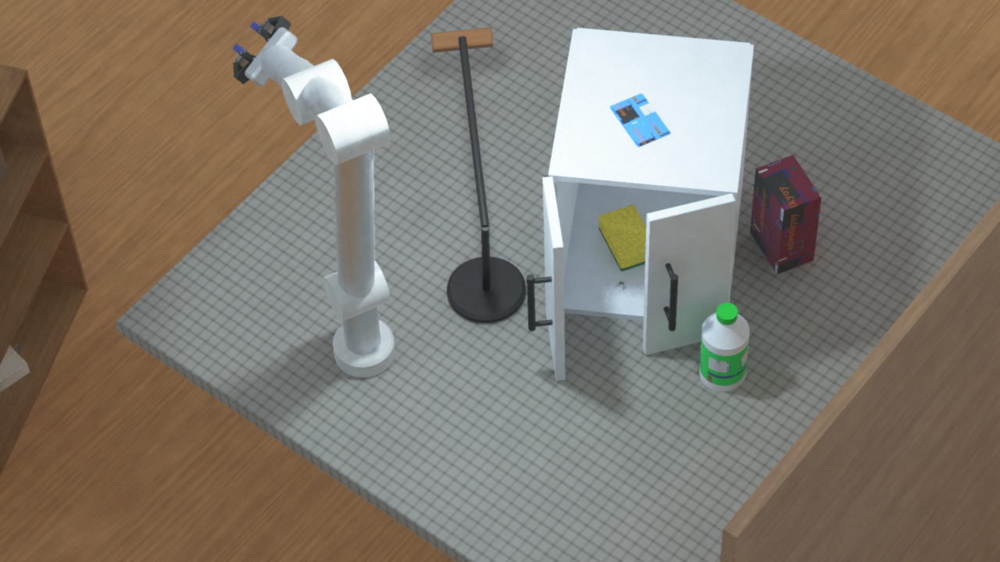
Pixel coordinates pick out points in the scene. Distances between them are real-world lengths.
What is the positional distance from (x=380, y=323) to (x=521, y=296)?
21.8 centimetres

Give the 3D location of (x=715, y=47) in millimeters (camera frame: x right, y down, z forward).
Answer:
(313, -340, 3567)

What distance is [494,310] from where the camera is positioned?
3.685m

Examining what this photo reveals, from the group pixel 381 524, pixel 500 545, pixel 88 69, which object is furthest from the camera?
pixel 88 69

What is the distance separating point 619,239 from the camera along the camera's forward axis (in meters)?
3.722

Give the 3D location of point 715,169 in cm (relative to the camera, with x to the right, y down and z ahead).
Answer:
(30.1, -15.6, 343.3)

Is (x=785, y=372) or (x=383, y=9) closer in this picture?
(x=785, y=372)

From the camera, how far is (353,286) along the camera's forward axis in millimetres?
3472

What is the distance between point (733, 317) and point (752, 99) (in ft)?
1.848

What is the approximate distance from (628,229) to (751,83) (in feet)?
1.286

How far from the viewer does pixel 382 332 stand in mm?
3645

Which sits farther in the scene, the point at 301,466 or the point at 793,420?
the point at 301,466

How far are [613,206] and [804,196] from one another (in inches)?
12.95

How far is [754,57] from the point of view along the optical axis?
3.990 meters

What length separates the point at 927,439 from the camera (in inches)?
134.21

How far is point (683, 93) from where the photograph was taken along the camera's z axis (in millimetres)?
3517

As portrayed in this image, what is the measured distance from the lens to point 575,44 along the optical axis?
11.737 ft

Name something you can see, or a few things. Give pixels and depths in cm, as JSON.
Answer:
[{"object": "sponge", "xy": [624, 236], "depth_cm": 372.4}, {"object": "card", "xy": [640, 120], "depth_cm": 348.9}]
